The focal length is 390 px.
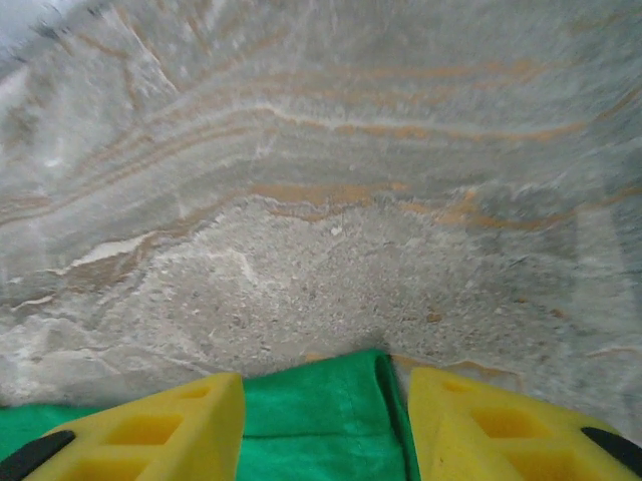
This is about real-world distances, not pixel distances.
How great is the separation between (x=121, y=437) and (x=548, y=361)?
10.4 centimetres

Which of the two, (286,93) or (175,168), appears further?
(175,168)

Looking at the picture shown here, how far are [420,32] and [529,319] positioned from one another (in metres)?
0.090

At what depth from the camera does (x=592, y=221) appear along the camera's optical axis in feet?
0.332

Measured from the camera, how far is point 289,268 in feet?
0.458

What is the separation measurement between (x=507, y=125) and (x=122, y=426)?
11.6cm

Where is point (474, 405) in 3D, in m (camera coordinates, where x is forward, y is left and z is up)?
(0.071, -0.028, -0.030)

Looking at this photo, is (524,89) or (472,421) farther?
(524,89)

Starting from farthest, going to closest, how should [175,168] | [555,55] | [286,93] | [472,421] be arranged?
[175,168] > [286,93] > [555,55] > [472,421]

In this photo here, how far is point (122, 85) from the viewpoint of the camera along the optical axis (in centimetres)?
17.3

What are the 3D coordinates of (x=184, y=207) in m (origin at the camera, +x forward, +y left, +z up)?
(0.160, 0.057, 0.014)

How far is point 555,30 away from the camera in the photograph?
0.104 metres

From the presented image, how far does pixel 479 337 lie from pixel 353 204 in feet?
0.183

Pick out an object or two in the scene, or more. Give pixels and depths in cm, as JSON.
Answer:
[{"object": "green t-shirt", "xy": [321, 422], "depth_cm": 13.3}]

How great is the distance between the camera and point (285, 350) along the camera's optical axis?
141 millimetres

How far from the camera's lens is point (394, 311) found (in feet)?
0.407

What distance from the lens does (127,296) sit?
6.89 inches

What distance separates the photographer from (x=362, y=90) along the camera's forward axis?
12.7 cm
